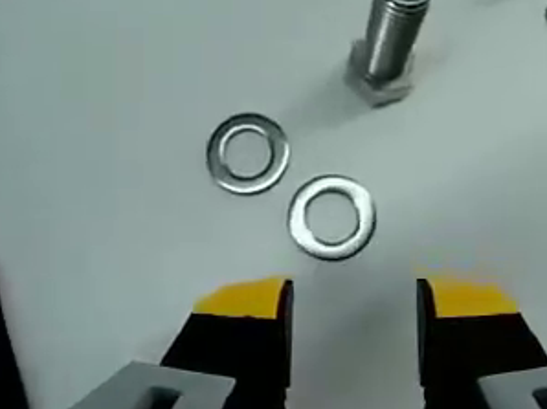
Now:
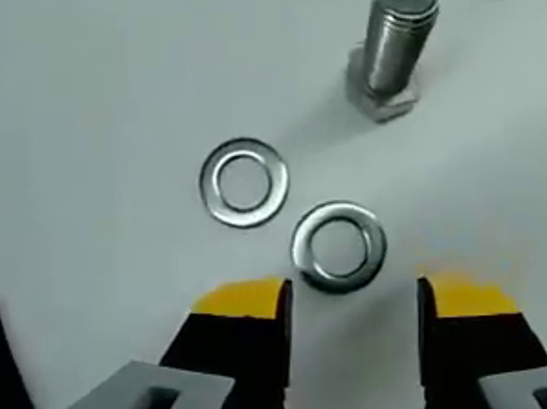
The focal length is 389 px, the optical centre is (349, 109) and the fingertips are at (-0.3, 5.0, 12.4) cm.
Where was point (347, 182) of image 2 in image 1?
[343, 158]
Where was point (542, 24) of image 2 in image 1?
[530, 32]
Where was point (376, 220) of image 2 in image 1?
[368, 195]
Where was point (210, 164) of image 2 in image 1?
[217, 136]
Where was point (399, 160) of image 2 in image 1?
[393, 145]
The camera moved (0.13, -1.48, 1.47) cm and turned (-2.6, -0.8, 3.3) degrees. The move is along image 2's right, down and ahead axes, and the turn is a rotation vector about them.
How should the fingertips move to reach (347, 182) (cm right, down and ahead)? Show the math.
Same point in image 1: (343, 158)
Lens distortion: small
Without the rotation = (343, 158) rotated by (2.6, 0.8, -3.3) degrees = (351, 140)
Parallax in y = 140 - 182 = -42 px
Pixels from centre = 140 - 109 = 31 px
Depth = (focal length * move down - pixels from centre * move ahead) / parallax = (389 * (-1.48) - 31 * 1.47) / (-42) = (-575.72 - 45.57) / (-42) = -621.29 / (-42) = 14.8 cm
Right of the camera = (x - centre x) * depth / focal length = (347 - 349) * 14.8 / 389 = -0.1 cm
Down from the camera = (y - centre y) * depth / focal length = (182 - 109) * 14.8 / 389 = 2.8 cm
From the fingertips = (right, down, depth) - fingertips = (-0.1, 2.8, 14.8) - (-0.3, 5.0, 12.4) = (0.2, -2.2, 2.4) cm
Between the fingers? no
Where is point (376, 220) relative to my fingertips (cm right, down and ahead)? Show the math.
Same point in image 1: (368, 195)
Lens distortion: small
Without the rotation = (368, 195) rotated by (2.6, 0.8, -3.3) degrees = (378, 175)
Parallax in y = 175 - 220 = -45 px
Pixels from centre = 175 - 109 = 66 px
Depth = (focal length * move down - pixels from centre * move ahead) / parallax = (389 * (-1.48) - 66 * 1.47) / (-45) = (-575.72 - 97.02) / (-45) = -672.74 / (-45) = 14.9 cm
Right of the camera = (x - centre x) * depth / focal length = (376 - 349) * 14.9 / 389 = 1.0 cm
Down from the camera = (y - centre y) * depth / focal length = (220 - 109) * 14.9 / 389 = 4.3 cm
From the fingertips = (right, down, depth) - fingertips = (1.0, 4.3, 14.9) - (-0.3, 5.0, 12.4) = (1.3, -0.7, 2.5) cm
Between the fingers? no
